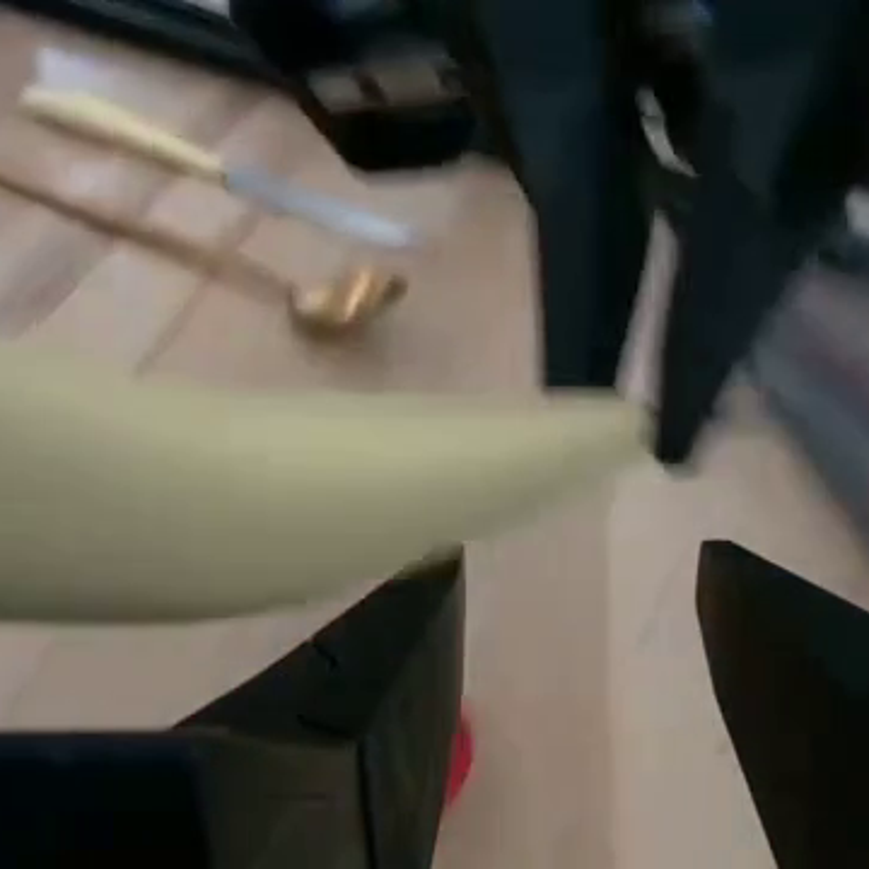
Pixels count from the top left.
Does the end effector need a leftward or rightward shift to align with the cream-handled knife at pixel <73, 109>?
Left.
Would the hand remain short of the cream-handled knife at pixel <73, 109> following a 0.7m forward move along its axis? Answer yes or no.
No.
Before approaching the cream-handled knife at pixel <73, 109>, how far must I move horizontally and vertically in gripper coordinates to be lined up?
Left 0.248m, up 0.075m.
